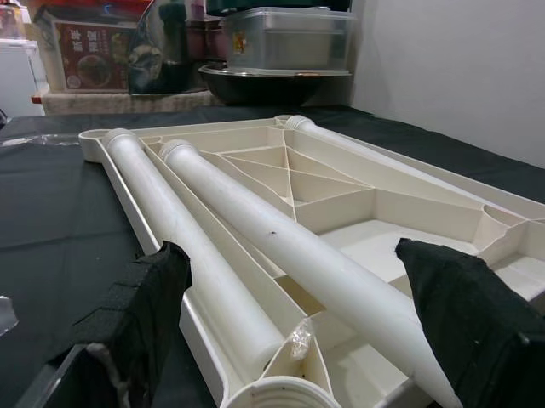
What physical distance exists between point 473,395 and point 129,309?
0.072 m

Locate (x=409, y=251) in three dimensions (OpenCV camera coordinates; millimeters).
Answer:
(39, 14, 101)

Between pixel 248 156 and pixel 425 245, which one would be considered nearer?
pixel 425 245

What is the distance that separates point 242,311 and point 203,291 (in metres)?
0.027

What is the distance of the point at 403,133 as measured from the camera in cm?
74.2

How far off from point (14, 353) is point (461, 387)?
0.743ft

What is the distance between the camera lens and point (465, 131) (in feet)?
2.338

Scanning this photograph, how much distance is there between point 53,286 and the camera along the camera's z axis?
249 mm

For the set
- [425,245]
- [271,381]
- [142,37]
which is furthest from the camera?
[142,37]

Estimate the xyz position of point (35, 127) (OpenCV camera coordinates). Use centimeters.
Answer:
(-45.0, -14.3, 64.5)

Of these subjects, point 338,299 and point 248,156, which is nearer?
point 338,299

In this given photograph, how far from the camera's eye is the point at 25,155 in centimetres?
50.0

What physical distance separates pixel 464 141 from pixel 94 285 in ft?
2.380

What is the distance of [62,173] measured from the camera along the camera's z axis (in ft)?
1.453

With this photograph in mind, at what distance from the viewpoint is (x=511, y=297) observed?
0.070 meters

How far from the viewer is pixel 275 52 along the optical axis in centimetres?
86.2

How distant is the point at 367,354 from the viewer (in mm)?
186

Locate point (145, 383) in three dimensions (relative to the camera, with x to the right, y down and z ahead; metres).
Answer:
(-0.027, 0.038, 0.073)

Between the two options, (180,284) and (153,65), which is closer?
(180,284)

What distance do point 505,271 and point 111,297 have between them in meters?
0.290

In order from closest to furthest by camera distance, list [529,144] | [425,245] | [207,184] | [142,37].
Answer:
[425,245] → [207,184] → [529,144] → [142,37]

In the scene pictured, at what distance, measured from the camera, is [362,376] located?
174mm

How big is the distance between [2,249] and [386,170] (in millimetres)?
403
